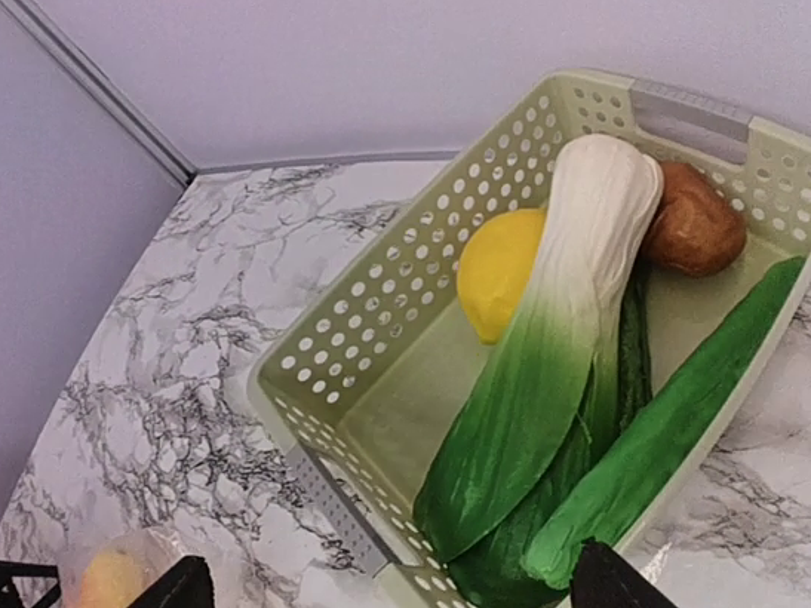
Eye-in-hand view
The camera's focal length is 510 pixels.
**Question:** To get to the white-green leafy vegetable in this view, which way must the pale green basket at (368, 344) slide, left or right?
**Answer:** Right

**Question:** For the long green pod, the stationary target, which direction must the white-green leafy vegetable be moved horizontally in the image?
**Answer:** Right

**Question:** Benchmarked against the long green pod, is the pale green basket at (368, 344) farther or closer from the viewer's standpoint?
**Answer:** Farther

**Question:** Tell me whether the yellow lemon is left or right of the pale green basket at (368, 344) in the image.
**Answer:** Right

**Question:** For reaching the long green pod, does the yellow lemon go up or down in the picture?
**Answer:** Down

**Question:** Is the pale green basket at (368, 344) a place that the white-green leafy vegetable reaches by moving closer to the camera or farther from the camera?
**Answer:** Farther

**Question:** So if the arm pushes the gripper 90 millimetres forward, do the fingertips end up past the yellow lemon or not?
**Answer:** Nope

